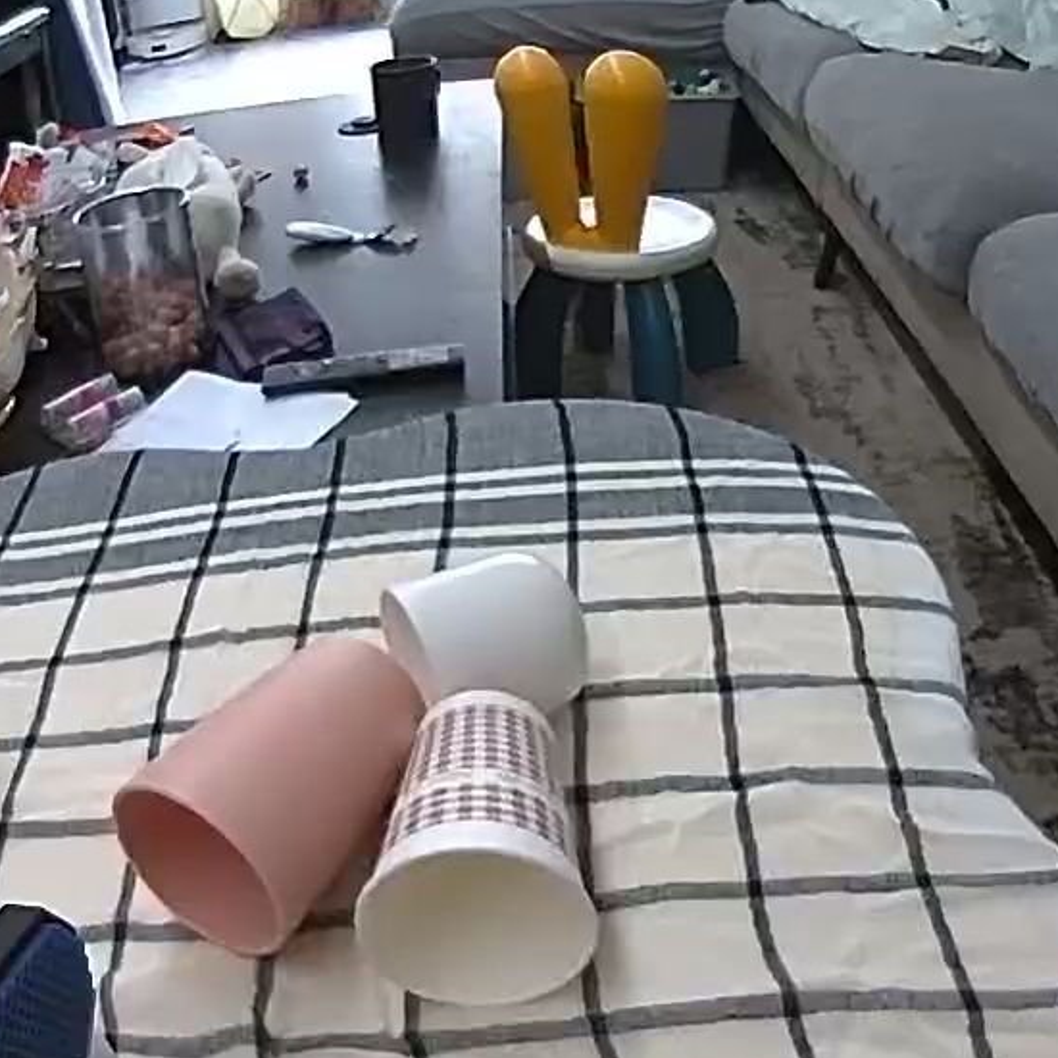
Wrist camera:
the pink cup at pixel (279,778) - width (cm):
6.7
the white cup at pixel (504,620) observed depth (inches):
16.9
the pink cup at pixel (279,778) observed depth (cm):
36.5
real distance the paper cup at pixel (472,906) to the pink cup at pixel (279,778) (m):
0.075
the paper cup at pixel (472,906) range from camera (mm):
346
